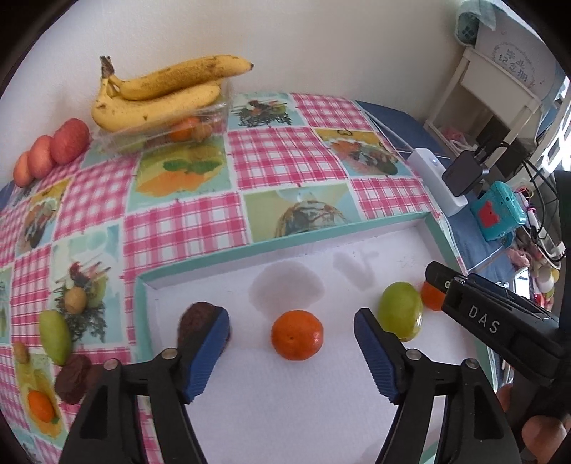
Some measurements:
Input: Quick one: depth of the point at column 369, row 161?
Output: Approx. 0.261 m
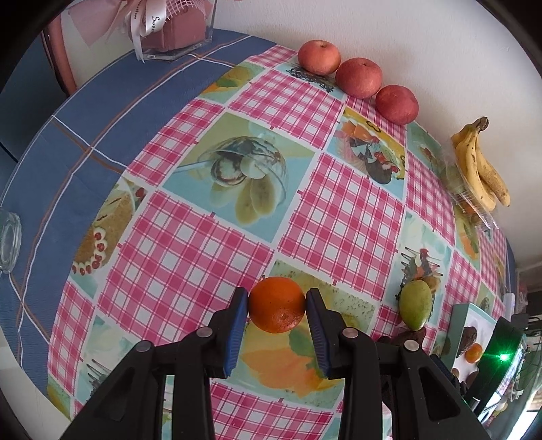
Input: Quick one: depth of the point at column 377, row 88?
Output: Approx. 0.240 m
